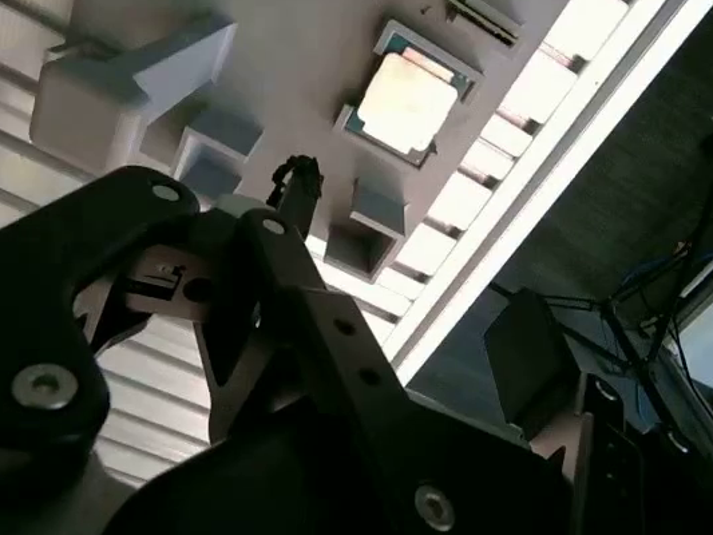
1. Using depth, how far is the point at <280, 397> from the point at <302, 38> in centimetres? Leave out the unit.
22.0
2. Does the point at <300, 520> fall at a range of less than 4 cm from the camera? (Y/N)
N
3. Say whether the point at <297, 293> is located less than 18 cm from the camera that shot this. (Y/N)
Y
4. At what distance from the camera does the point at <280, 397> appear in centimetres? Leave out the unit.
9.6
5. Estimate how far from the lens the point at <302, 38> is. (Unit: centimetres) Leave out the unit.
26.7
